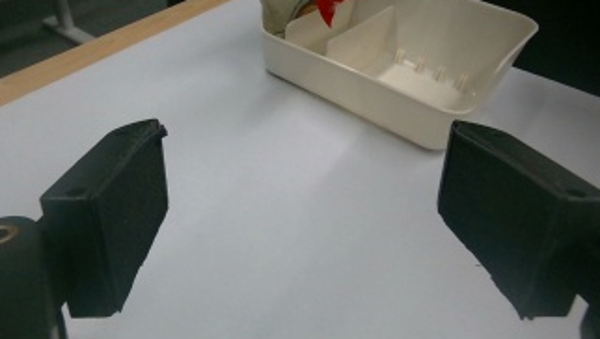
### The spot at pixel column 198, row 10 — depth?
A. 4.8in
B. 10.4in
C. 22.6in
C

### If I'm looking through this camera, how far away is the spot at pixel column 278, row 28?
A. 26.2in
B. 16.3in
B

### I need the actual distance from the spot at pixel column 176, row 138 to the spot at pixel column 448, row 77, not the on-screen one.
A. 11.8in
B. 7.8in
A

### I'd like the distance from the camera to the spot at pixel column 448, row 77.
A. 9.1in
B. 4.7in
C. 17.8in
C

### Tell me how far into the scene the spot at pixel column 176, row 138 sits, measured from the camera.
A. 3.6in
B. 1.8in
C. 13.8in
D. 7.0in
C

